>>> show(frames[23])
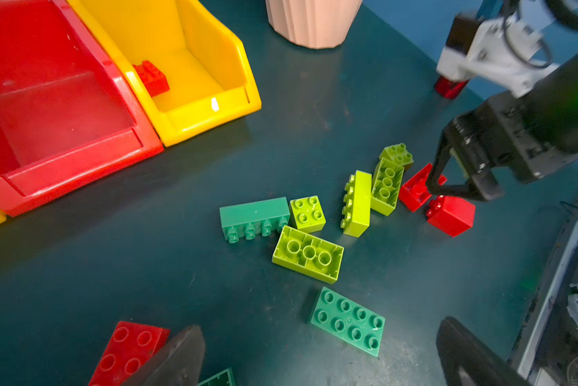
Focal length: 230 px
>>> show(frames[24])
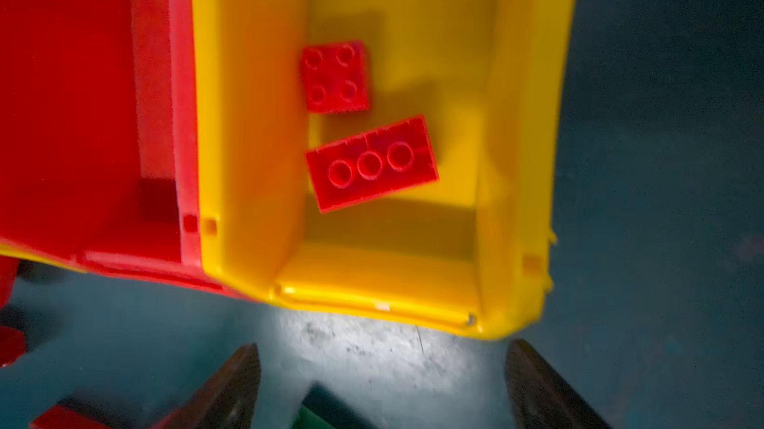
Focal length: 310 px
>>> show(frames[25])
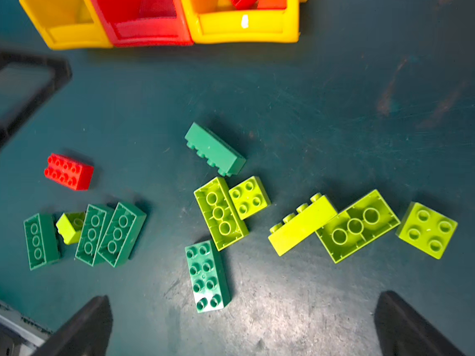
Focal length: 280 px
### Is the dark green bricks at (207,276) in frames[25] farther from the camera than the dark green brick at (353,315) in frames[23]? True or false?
True

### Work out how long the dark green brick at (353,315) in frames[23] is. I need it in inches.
2.5

